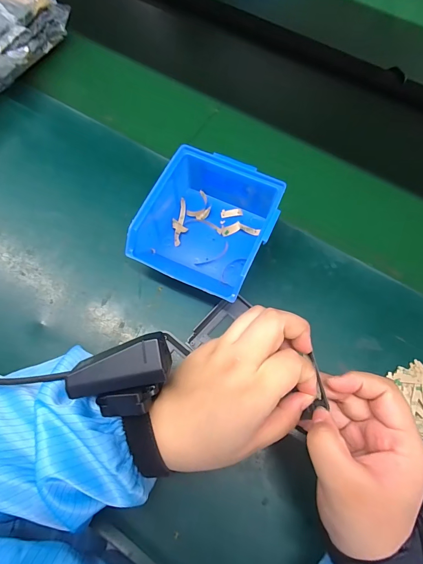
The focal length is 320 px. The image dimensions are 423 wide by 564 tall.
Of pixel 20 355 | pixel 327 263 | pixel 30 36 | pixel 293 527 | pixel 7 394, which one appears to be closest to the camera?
pixel 7 394

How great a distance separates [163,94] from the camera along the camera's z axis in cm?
46.0

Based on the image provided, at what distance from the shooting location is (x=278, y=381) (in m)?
0.211

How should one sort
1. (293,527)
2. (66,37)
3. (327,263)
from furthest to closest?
1. (66,37)
2. (327,263)
3. (293,527)

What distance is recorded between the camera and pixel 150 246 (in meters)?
0.356

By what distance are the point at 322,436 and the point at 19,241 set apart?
362 mm

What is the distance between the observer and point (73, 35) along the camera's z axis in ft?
1.616

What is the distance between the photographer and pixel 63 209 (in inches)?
14.93

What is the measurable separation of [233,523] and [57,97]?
571 millimetres

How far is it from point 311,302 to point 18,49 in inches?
19.57

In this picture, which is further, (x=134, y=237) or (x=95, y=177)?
(x=95, y=177)

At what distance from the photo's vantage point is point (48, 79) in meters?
0.479

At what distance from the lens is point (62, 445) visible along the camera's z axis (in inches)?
8.39

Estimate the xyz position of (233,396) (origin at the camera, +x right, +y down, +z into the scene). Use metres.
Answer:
(0.014, 0.074, 0.207)

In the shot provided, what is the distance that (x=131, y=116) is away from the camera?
1.464ft

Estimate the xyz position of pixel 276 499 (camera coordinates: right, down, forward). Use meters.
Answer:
(0.058, 0.192, 0.281)

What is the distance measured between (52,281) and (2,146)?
0.720 feet

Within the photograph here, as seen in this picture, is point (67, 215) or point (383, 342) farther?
point (67, 215)

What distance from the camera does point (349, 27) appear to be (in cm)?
101.5

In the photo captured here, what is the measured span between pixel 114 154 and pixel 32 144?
0.117 meters

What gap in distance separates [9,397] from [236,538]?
221 millimetres

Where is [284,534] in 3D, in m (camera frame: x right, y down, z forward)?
(0.062, 0.214, 0.270)

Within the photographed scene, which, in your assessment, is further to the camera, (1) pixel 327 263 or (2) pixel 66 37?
(2) pixel 66 37
